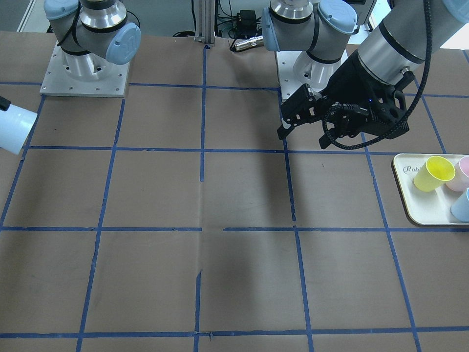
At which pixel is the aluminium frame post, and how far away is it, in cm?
(205, 10), 109.3 cm
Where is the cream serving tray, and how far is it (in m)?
(434, 207), 0.907 m
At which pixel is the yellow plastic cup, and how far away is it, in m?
(436, 170), 0.921 m
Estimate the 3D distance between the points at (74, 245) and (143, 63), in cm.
63.6
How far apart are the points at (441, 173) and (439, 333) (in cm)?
40.1
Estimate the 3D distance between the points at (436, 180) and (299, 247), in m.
0.402
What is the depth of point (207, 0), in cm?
107.1
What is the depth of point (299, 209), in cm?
89.4
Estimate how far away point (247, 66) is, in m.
1.134
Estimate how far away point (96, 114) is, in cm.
102.5
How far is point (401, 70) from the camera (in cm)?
42.6
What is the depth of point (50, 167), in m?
0.919
